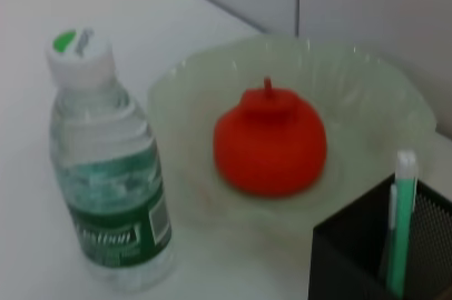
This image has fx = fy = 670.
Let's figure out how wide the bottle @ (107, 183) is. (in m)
About 0.059m across.
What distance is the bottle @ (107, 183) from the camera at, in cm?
The depth is 38.1cm.
